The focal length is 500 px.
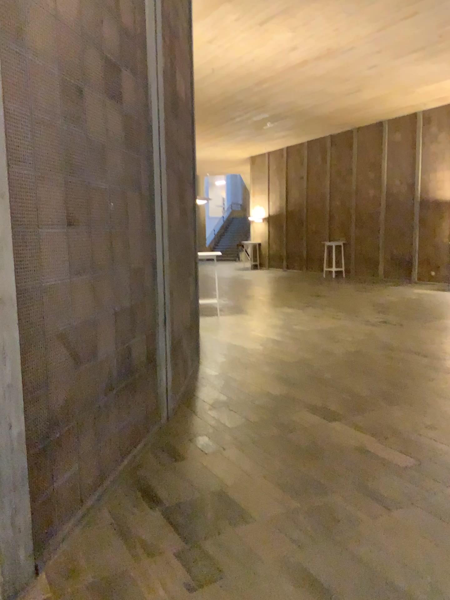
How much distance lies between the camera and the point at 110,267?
3.01m

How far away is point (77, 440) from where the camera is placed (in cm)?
267

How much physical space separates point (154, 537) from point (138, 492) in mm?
478

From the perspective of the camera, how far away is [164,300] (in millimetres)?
4000

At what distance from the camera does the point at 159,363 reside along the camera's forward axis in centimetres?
393

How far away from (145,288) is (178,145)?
1438 mm

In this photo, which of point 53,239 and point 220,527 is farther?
point 220,527

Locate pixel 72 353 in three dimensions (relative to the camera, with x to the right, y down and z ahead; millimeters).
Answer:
(-785, 314, 2582)

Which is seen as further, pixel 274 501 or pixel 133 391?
pixel 133 391

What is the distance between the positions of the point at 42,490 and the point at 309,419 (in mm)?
2379

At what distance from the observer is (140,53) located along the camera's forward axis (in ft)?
11.2

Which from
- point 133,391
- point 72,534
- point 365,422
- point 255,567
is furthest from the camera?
point 365,422

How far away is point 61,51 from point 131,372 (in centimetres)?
196

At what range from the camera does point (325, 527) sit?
8.52ft

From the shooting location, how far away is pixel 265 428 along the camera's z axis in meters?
3.95

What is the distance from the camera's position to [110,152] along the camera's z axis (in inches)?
118

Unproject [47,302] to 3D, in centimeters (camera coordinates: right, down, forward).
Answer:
(-83, 4, 233)

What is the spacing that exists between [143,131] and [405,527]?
2.96 m

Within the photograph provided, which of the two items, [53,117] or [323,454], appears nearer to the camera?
[53,117]

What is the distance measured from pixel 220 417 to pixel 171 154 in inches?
88.3

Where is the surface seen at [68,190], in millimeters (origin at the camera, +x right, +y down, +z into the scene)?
(-788, -523, 2514)

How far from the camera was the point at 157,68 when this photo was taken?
3734mm

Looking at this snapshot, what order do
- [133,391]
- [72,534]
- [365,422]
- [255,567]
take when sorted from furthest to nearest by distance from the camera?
[365,422]
[133,391]
[72,534]
[255,567]
